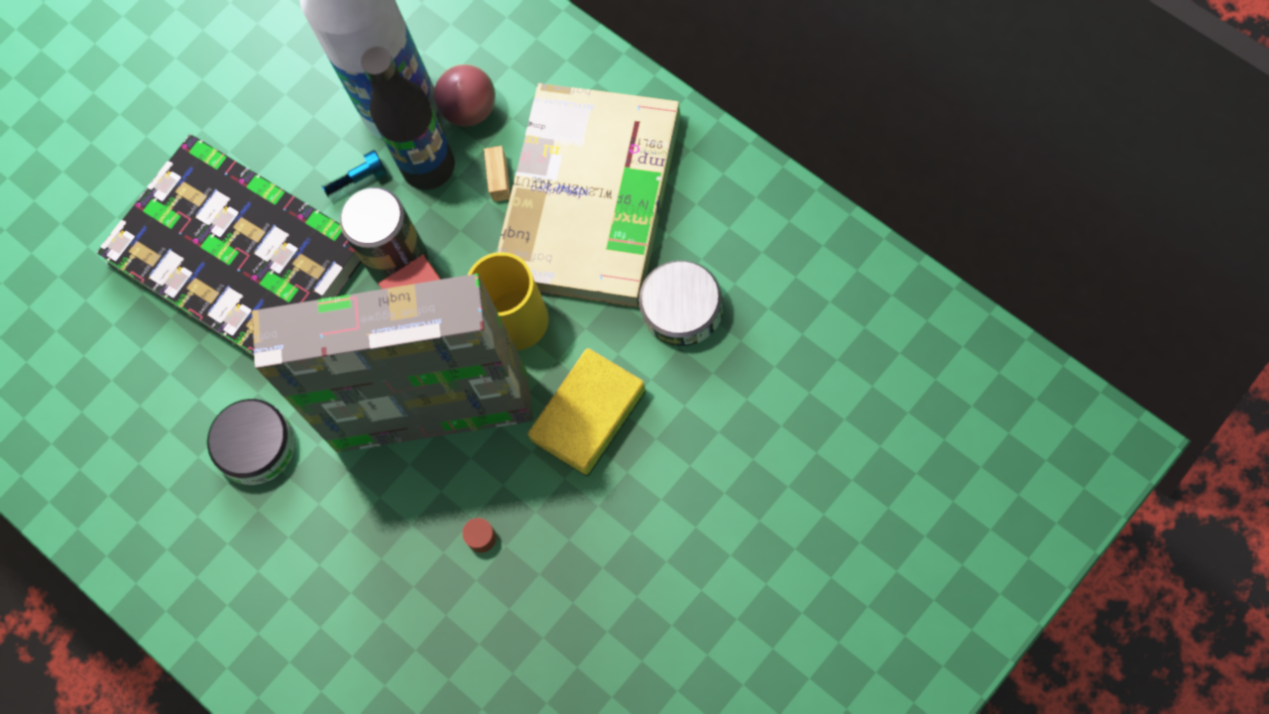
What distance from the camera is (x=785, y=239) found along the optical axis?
5.900 feet

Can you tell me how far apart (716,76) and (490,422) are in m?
0.713

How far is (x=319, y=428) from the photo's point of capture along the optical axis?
1.695 metres

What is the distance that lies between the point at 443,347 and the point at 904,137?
709 mm

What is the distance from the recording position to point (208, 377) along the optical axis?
1.815m

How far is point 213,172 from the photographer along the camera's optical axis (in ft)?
6.111

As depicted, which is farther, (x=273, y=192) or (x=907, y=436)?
(x=273, y=192)

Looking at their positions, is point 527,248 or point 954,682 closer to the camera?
point 954,682

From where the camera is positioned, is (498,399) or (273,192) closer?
(498,399)

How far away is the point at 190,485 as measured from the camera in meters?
1.776

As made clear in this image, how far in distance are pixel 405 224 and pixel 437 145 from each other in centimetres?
11.2

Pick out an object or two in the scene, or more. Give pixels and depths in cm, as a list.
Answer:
- bottle (406, 123): 172.6 cm
- box (395, 363): 155.5 cm

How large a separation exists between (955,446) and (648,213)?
396 millimetres

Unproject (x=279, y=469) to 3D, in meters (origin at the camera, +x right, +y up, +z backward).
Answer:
(-0.364, -0.115, -1.757)

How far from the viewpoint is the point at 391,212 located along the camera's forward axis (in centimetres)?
172.1

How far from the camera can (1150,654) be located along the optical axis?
7.409ft

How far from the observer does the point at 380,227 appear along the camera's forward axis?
1716mm

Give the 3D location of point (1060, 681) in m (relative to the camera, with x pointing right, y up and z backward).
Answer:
(0.561, -0.428, -2.258)
